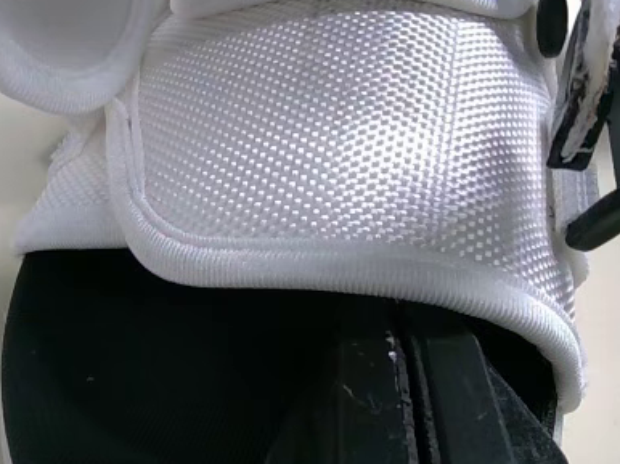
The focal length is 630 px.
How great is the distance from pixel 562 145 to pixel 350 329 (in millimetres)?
40

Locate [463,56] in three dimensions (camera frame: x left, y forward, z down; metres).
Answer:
(-0.024, 0.098, -0.027)

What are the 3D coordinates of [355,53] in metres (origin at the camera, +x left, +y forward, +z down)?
(-0.007, 0.095, -0.026)

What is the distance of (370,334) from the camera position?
0.075m

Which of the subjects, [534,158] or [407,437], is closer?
[407,437]

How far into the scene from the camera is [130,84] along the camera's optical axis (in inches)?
4.19

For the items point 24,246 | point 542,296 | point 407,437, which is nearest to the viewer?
point 407,437

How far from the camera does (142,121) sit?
10.0 centimetres

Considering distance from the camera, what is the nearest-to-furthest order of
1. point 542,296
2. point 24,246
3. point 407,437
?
point 407,437 < point 542,296 < point 24,246

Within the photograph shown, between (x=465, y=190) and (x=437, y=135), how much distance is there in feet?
0.039

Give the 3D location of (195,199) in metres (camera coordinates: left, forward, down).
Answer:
(0.016, 0.087, -0.004)

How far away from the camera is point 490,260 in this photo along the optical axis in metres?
0.079

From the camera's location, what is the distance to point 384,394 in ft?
0.213

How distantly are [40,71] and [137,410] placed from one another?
0.052 metres

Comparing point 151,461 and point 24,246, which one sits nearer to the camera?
point 151,461

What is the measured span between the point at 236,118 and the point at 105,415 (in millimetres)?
47

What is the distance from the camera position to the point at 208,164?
0.089 m

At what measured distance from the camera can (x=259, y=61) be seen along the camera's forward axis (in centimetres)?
9.7

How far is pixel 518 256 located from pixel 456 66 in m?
0.033

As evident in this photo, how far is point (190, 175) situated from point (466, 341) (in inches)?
1.72

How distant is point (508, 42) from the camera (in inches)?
4.03

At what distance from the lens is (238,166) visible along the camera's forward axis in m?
0.086

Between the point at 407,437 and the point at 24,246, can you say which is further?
the point at 24,246
